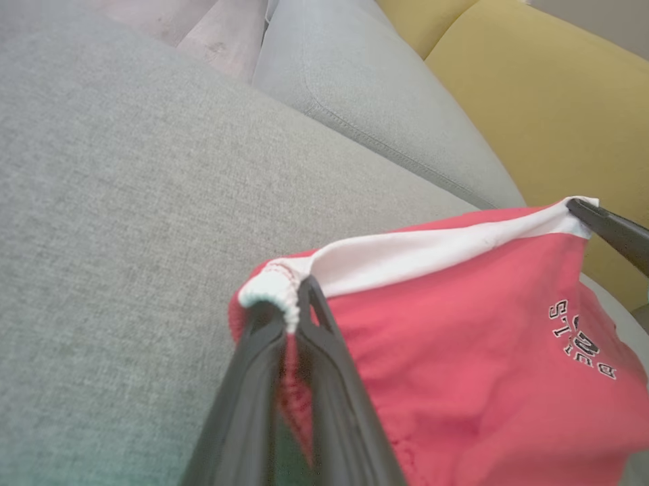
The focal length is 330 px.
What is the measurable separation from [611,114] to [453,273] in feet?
2.522

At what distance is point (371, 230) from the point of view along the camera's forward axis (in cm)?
21.1

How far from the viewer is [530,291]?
20.3 cm

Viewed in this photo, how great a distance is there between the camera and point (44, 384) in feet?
0.256

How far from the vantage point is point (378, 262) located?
0.146 metres

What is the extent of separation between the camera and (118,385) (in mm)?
88

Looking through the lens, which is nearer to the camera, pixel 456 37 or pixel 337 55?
pixel 337 55

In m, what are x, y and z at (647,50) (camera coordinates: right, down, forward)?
(0.929, -0.557, 1.005)

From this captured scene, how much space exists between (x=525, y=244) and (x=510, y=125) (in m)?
0.810

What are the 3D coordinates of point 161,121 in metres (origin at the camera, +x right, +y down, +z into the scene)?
(-0.087, -0.066, 0.172)

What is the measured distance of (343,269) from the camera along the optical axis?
13.3cm

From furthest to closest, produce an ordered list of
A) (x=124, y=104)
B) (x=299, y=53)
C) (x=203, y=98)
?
(x=299, y=53)
(x=203, y=98)
(x=124, y=104)

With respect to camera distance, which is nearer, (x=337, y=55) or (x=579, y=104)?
(x=337, y=55)

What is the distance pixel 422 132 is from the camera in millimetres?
569

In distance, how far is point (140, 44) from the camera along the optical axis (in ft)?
0.759

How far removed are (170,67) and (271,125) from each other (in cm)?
8.1

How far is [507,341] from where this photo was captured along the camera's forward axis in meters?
0.174

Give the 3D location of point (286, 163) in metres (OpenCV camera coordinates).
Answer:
(-0.025, -0.051, 0.213)

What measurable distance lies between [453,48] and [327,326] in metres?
1.491

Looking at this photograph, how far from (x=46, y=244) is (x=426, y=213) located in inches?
9.98

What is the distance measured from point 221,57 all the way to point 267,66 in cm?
64.7

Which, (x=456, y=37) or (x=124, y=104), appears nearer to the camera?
(x=124, y=104)

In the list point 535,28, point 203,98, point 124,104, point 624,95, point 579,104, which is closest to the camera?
point 124,104
